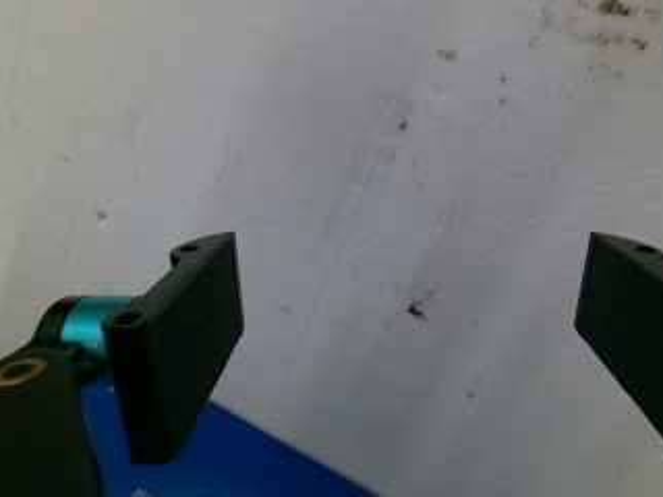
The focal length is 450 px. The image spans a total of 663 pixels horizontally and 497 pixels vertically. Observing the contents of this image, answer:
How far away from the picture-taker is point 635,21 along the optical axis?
0.494ft

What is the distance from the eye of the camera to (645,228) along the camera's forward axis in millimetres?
158

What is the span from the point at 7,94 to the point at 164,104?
82 mm

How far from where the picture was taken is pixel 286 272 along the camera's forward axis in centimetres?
19.9

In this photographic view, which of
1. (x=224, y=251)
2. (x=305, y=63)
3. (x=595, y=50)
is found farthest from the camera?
(x=305, y=63)

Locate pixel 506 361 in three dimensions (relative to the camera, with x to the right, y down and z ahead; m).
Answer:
(0.072, 0.046, 0.178)

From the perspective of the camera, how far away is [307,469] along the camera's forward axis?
20.6 cm

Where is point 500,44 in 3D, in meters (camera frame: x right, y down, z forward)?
(0.063, -0.077, 0.163)

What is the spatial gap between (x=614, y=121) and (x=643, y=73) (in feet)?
0.06

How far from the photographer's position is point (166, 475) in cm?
21.8

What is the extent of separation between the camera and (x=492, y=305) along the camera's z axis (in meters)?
0.18

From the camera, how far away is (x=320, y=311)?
19.7 centimetres

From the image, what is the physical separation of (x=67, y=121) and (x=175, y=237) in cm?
7.4

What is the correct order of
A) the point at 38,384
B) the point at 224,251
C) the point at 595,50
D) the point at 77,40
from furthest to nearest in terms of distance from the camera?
1. the point at 77,40
2. the point at 595,50
3. the point at 224,251
4. the point at 38,384

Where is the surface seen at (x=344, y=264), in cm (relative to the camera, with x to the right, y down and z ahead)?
(0.6, 0.7, 19.1)

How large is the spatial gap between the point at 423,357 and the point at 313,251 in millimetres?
65

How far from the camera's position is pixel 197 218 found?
0.677 feet

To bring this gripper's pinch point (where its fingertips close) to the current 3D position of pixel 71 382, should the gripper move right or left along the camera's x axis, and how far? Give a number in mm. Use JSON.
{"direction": "left", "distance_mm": 55}

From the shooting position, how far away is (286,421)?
0.683 feet

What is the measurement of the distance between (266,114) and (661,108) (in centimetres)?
15.2

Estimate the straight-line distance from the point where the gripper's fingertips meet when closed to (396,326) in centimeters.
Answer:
8.1

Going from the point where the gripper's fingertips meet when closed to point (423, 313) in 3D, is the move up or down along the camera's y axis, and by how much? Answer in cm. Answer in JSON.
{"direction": "down", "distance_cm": 2.0}

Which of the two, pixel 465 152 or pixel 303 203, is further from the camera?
pixel 303 203

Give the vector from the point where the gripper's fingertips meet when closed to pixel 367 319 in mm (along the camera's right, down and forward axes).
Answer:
(-4, 23, 80)

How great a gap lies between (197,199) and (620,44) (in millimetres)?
179

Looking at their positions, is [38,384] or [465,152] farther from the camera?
[465,152]

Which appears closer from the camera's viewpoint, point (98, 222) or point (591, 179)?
point (591, 179)
